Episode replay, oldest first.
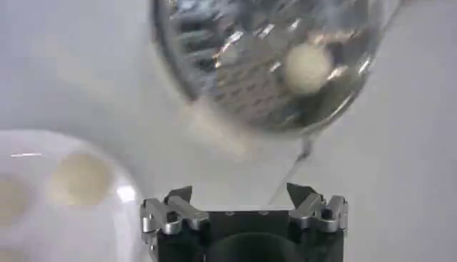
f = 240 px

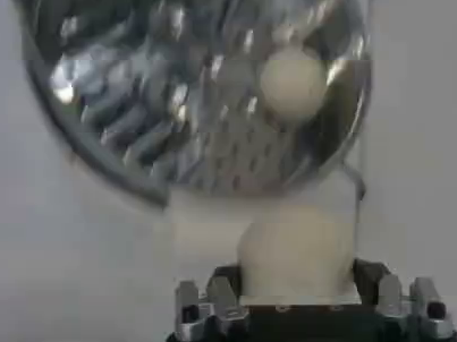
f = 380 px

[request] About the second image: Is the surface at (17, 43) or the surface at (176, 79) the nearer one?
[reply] the surface at (176, 79)
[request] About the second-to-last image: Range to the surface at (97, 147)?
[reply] 38.5 cm
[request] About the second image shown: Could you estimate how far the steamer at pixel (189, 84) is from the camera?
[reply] 36.9 cm
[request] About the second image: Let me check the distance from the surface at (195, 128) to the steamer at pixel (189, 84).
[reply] 4.3 cm
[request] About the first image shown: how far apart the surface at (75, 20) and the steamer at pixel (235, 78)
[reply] 26.6 cm
